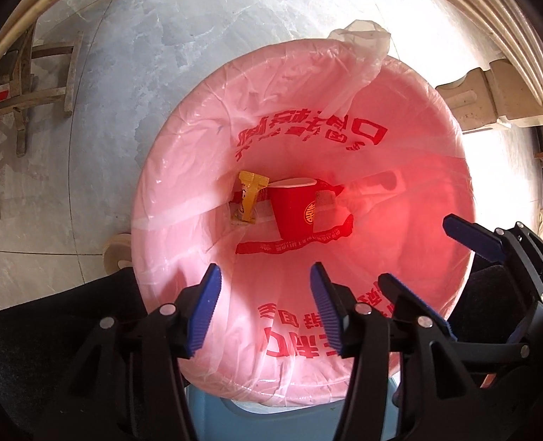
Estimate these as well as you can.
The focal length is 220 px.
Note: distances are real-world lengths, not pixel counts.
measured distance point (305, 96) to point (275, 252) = 0.24 m.
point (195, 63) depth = 0.32 m.
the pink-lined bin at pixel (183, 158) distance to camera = 0.10 m.
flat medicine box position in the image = No flat medicine box in view.
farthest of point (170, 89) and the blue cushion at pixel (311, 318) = Blue cushion not found.
